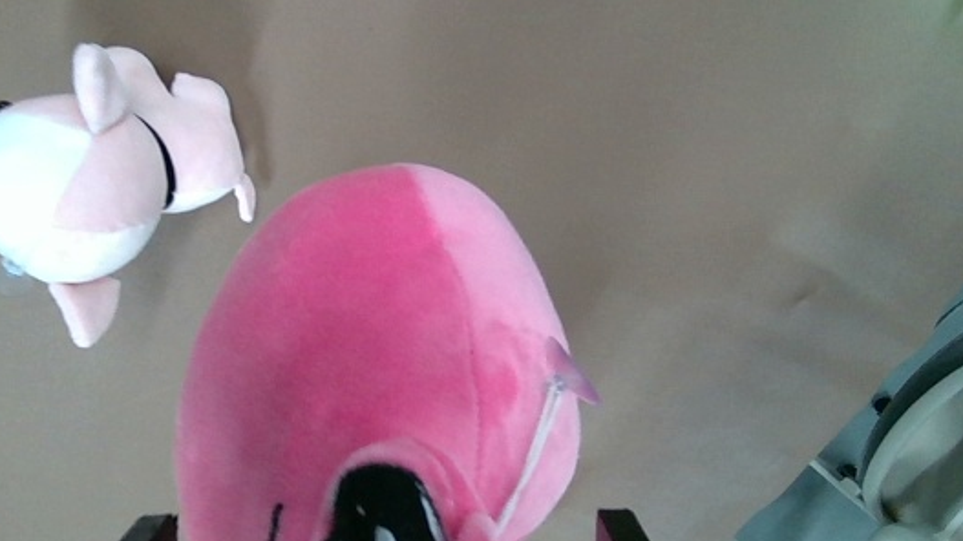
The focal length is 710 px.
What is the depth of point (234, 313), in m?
0.229
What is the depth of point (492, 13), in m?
0.502
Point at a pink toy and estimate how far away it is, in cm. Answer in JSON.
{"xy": [379, 424], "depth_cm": 19.3}
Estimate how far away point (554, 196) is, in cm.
58.2
